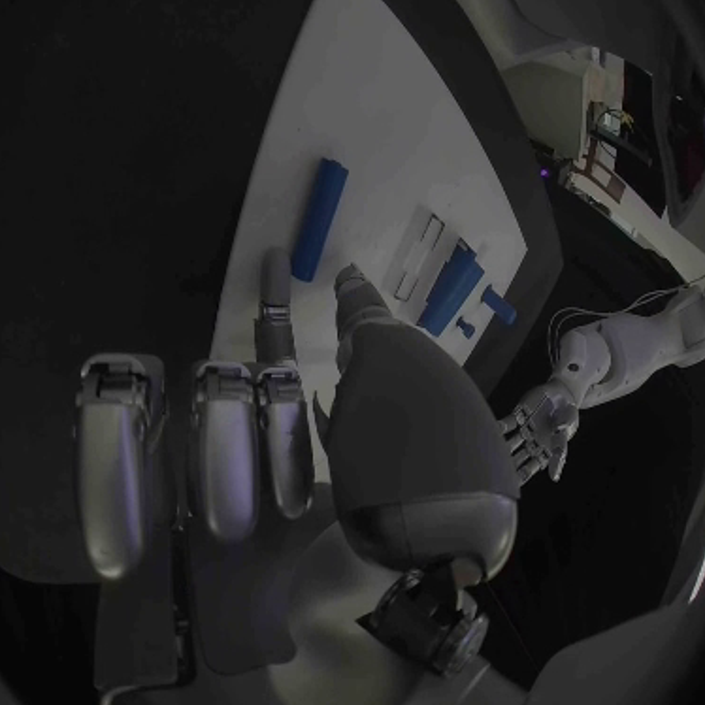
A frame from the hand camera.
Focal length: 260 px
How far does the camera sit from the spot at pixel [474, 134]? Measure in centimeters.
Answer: approximately 15.8 cm
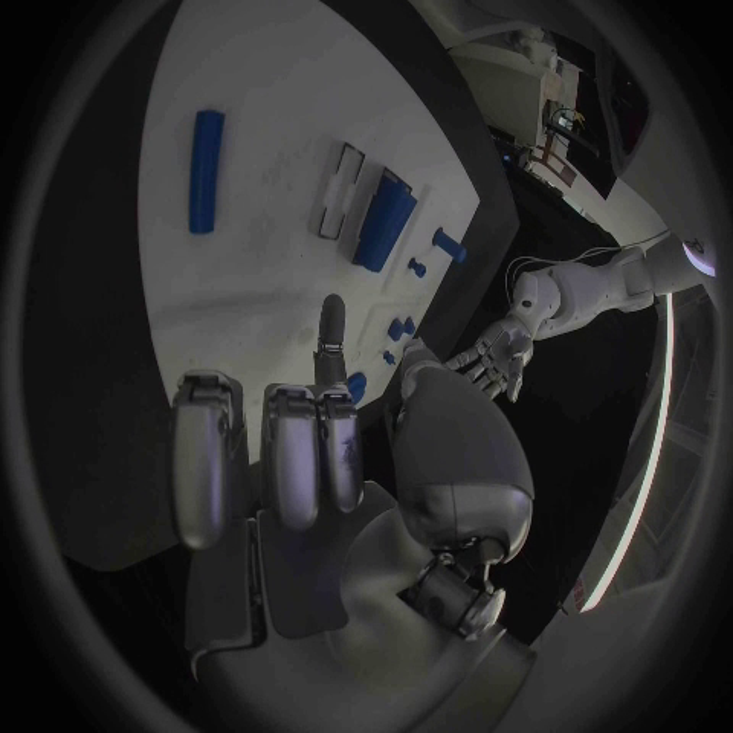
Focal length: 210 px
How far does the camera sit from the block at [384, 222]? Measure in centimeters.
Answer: approximately 13.7 cm
